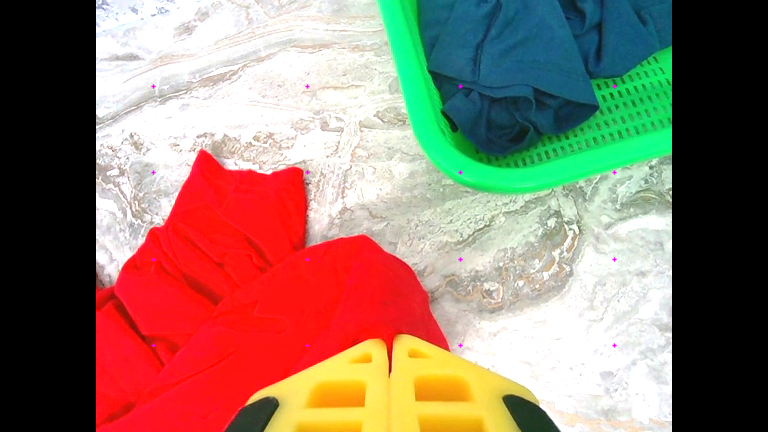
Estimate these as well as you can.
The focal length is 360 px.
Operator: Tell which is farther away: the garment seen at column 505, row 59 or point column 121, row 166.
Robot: Point column 121, row 166.
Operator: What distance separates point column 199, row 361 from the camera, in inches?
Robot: ~10.8 inches.
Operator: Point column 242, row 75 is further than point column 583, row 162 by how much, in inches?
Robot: ~7.8 inches.
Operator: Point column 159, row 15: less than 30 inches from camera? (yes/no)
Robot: Yes.
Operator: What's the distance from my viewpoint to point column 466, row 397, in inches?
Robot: ~2.7 inches.
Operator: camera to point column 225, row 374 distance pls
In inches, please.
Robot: ~10.5 inches.
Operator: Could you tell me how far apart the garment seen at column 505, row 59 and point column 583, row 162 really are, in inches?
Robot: ~4.9 inches.
